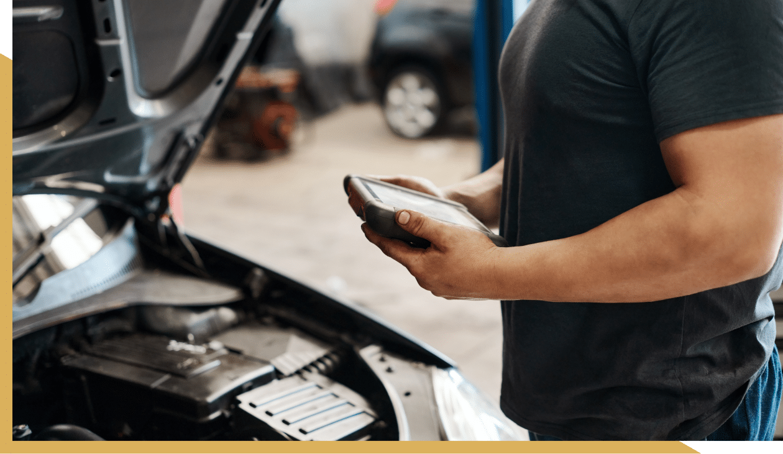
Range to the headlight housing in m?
1.41 m
